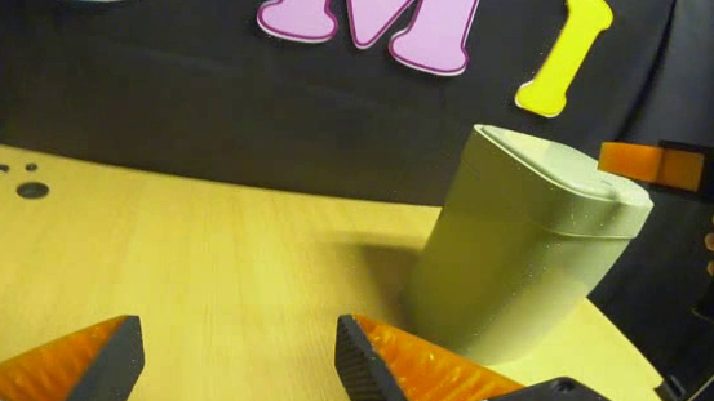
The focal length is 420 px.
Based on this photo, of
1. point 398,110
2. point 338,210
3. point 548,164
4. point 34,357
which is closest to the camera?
point 34,357

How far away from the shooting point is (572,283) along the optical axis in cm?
40.4

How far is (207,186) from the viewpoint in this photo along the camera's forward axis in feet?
2.33

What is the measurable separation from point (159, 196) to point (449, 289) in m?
0.48

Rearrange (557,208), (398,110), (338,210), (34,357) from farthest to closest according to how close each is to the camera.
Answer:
(338,210), (398,110), (557,208), (34,357)

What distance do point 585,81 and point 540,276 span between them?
618 millimetres

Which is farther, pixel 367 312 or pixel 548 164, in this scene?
pixel 367 312

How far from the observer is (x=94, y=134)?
0.57 metres

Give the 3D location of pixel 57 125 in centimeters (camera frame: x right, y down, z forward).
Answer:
(-48.6, -13.1, 53.8)

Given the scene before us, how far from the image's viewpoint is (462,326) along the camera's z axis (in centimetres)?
43.9

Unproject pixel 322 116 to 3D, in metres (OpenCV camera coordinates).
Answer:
(-0.054, -0.153, 0.654)

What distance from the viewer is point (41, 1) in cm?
38.9

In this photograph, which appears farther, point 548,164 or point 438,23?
point 438,23

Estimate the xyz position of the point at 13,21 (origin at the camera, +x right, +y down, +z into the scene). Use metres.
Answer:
(-0.483, -0.292, 0.390)

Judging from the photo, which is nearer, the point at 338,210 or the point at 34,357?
the point at 34,357

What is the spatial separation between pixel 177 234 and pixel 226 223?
89 millimetres

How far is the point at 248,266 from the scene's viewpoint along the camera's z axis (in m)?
0.56

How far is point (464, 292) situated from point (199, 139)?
479mm

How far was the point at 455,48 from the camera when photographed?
0.62 meters

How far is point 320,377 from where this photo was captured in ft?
1.38

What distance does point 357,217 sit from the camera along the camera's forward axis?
79.1cm

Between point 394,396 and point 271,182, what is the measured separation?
65.0cm

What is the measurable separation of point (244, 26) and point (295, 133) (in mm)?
218
